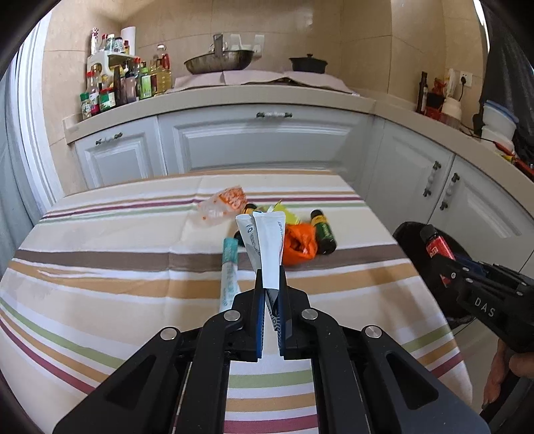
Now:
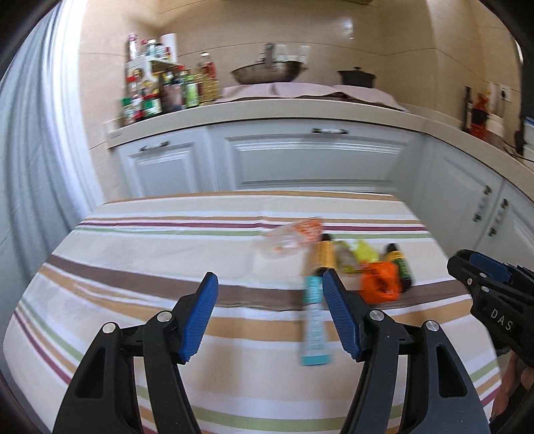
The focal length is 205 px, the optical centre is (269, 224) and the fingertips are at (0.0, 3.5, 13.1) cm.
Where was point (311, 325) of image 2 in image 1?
[225, 282]
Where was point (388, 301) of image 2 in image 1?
[305, 260]
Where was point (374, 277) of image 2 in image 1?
[290, 237]
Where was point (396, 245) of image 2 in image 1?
[321, 211]
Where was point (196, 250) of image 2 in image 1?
[138, 226]
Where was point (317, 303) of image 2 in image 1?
[230, 261]
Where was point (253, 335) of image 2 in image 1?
[177, 293]
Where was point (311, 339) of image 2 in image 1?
[224, 295]
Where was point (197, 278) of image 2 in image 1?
[136, 249]
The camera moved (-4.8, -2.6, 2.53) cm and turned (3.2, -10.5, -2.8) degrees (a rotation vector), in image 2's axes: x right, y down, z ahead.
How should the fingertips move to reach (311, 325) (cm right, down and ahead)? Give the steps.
Same point in image 1: (225, 282)
Lens distortion: too large to triangulate
Depth ~ 16.6 cm
Right of the camera ~ 3.8 cm
Down from the camera ~ 9.1 cm
Offset = (right, down, depth) - fingertips = (3.8, 9.1, 16.6) - (0.0, 3.5, 13.1) = (3.8, 5.6, 3.5) cm
Is that point where the fingertips would close? no
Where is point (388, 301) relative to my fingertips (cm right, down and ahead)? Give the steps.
Same point in image 1: (305, 260)
Lens distortion: too large to triangulate
Depth ~ 16.9 cm
Right of the camera ~ 11.8 cm
Down from the camera ~ 7.7 cm
Offset = (right, down, depth) - fingertips = (11.8, 7.7, 16.9) - (0.0, 3.5, 13.1) = (11.8, 4.2, 3.8) cm
Is that point where the fingertips would close? no
